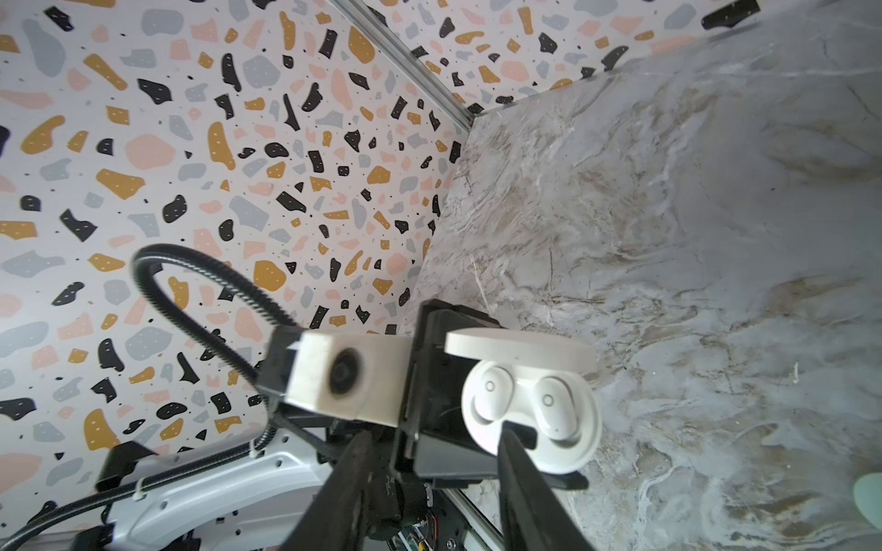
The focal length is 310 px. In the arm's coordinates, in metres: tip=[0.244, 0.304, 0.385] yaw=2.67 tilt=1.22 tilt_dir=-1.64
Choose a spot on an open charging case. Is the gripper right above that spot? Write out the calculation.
Open charging case: at (584, 443)
Where the gripper would land: (701, 474)
Error right in the picture ≈ 0.022 m (measured parallel to the ground, though from here the point appears left of the landing spot)
Error up in the picture ≈ 0.003 m
Picture right, in the arm's axes = (cos(yaw), sin(yaw)) = (cos(2.67), sin(2.67)) = (-0.891, 0.454)
Picture up, in the arm's axes = (-sin(yaw), cos(yaw)) = (-0.454, -0.891)
Move = error right × picture right + error up × picture up = 0.022 × (-0.891, 0.454) + 0.003 × (-0.454, -0.891) = (-0.021, 0.007) m
Goal = tip + move = (0.244, 0.304) + (-0.021, 0.007) = (0.223, 0.311) m
Distance to move = √((-0.021)² + 0.007²) = 0.022 m
Lined up (within 0.02 m)? 0.022 ≥ 0.02, so no
